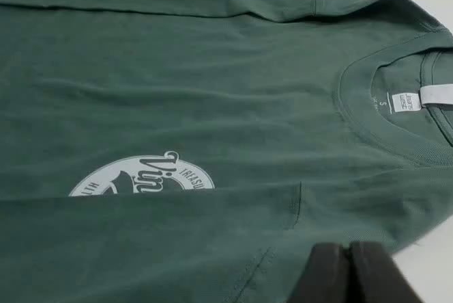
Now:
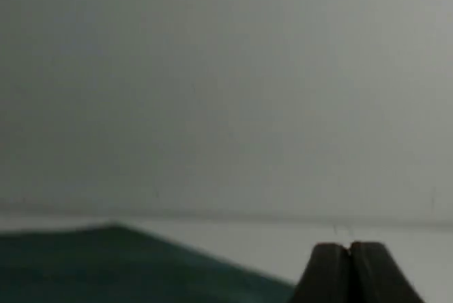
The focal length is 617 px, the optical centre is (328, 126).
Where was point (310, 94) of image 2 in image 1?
out of view
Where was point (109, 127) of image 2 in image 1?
out of view
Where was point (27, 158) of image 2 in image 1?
out of view
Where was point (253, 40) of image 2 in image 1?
out of view
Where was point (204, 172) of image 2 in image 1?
out of view
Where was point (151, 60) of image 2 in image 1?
out of view
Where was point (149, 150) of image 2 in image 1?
out of view
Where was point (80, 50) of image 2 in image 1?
out of view
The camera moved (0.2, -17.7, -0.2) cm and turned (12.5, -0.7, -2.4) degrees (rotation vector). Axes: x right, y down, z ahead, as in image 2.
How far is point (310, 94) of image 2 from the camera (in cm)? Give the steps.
Match in image 1: out of view, so can't triangulate
Depth by eye ≈ 71.6 cm
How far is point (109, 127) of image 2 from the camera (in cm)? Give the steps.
Match in image 1: out of view, so can't triangulate
Depth by eye ≈ 73.4 cm
